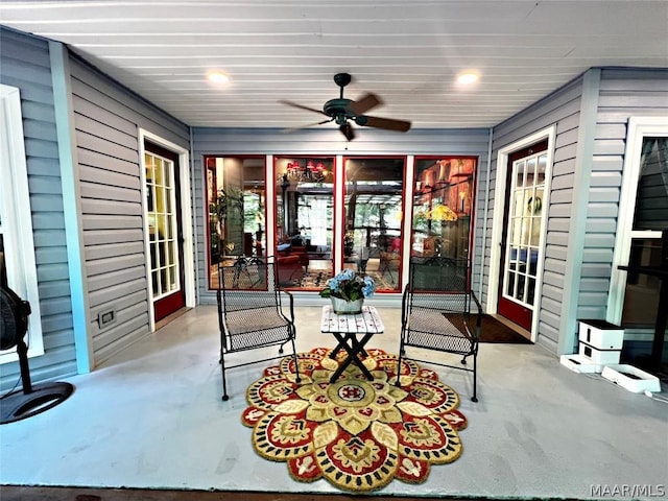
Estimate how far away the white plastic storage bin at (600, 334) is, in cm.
240.2
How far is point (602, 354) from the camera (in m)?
2.42
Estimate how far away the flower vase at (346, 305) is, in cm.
236.1
